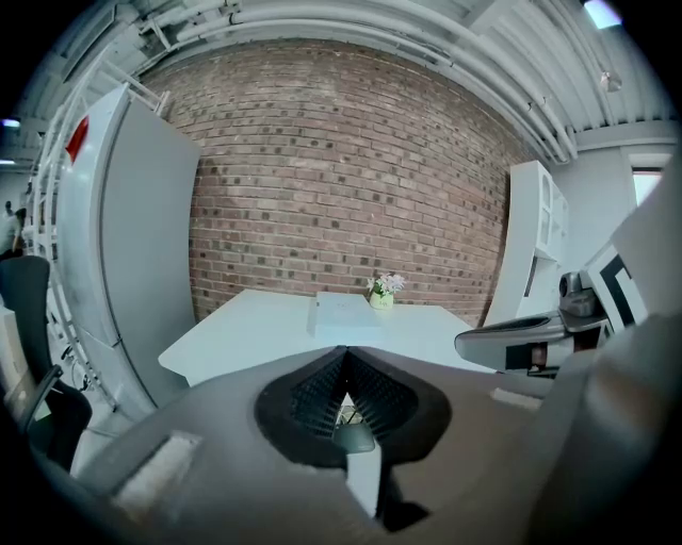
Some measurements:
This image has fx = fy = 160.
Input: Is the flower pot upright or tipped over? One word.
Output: Upright
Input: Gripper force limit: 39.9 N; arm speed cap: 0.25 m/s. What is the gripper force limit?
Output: 39.9 N
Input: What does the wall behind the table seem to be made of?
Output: It seems to be made of bricks.
Input: From where this photo was taken, how far away is the spot seen at [343, 312]?
Output: 606 mm from the camera.
Input: Depth estimate for the spot at pixel [308, 144], please.
Output: 694 mm from the camera.
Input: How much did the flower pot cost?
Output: The photo can't show what the flower pot cost.
